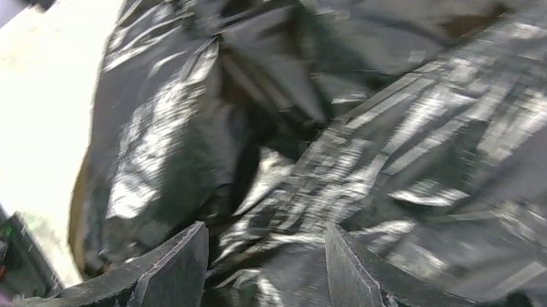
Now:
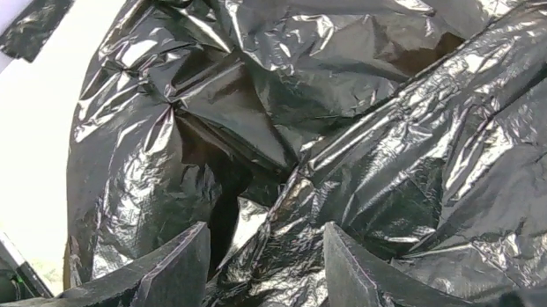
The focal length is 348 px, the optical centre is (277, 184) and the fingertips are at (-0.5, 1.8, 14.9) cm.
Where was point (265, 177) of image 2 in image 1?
[293, 129]
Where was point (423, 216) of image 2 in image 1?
[457, 181]
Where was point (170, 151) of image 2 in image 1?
[207, 85]
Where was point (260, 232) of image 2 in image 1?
[282, 186]
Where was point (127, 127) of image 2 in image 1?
[163, 58]
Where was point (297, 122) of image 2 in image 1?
[336, 74]
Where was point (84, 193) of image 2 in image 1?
[109, 121]
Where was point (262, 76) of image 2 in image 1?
[309, 20]
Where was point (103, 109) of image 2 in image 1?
[139, 39]
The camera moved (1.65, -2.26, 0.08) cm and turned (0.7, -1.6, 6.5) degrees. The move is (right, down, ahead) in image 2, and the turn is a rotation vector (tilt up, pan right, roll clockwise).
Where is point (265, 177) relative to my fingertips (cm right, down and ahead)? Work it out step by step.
Same point in image 1: (293, 129)
Lens distortion: small
Without the rotation = (293, 129) rotated by (-0.7, 1.6, -6.5) degrees = (297, 131)
Shift in y = 131 − 177 = -46 px
Pixels from centre = 131 − 184 = -53 px
Depth = (focal length × move down − pixels from centre × move ahead) / shift = (348 × (-2.26) − (-53) × 0.08) / (-46) = (-786.48 − (-4.24)) / (-46) = -782.24 / (-46) = 17.0 cm
Right of the camera = (x − centre x) × depth / focal length = (265 − 277) × 17.0 / 348 = -0.6 cm
Down from the camera = (y − centre y) × depth / focal length = (177 − 184) × 17.0 / 348 = -0.3 cm
From the fingertips = (right, down, depth) − fingertips = (-0.6, -0.3, 17.0) − (-0.5, 1.8, 14.9) = (-0.1, -2.1, 2.1) cm
Between the fingers? no
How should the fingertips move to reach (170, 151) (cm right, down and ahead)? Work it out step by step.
Same point in image 1: (207, 85)
Lens distortion: small
Without the rotation = (207, 85) rotated by (-0.7, 1.6, -6.5) degrees = (207, 98)
Shift in y = 98 − 151 = -53 px
Pixels from centre = 98 − 184 = -86 px
Depth = (focal length × move down − pixels from centre × move ahead) / shift = (348 × (-2.26) − (-86) × 0.08) / (-53) = (-786.48 − (-6.88)) / (-53) = -779.6 / (-53) = 14.7 cm
Right of the camera = (x − centre x) × depth / focal length = (170 − 277) × 14.7 / 348 = -4.5 cm
Down from the camera = (y − centre y) × depth / focal length = (151 − 184) × 14.7 / 348 = -1.4 cm
From the fingertips = (right, down, depth) − fingertips = (-4.5, -1.4, 14.7) − (-0.5, 1.8, 14.9) = (-4.0, -3.2, -0.2) cm
Between the fingers? no
